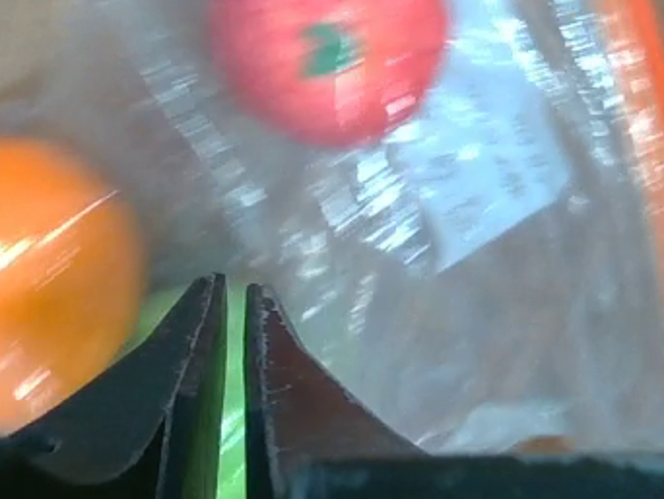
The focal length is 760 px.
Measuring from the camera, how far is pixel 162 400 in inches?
3.50

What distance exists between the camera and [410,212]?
0.839ft

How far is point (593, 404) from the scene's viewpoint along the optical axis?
0.302m

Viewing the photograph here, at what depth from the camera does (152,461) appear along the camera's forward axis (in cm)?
7.2

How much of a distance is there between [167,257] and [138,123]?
0.045 m

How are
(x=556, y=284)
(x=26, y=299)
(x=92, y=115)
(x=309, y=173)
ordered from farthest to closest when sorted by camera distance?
1. (x=556, y=284)
2. (x=309, y=173)
3. (x=92, y=115)
4. (x=26, y=299)

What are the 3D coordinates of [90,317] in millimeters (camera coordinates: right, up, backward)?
(-62, -17, -192)

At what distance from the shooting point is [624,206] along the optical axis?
27.5 centimetres

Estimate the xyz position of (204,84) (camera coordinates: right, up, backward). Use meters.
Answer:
(-0.039, 0.051, -0.228)

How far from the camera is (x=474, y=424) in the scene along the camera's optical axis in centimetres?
29.3

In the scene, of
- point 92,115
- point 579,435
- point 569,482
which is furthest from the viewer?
point 579,435

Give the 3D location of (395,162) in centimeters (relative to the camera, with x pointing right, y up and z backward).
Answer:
(2.0, 2.9, -24.9)

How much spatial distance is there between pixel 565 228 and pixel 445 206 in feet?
0.153

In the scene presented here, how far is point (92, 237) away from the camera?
0.626ft

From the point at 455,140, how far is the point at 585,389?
11.5cm

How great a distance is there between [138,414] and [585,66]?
214 mm

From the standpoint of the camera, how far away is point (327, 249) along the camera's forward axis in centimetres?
25.4

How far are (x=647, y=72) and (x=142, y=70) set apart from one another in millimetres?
169

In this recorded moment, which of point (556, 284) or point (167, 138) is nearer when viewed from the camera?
point (167, 138)

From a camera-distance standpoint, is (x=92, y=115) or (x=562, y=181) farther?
(x=562, y=181)

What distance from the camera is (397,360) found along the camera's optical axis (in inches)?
10.82

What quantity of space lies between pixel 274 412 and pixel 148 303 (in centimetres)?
15.0

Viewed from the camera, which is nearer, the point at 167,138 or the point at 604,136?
the point at 167,138
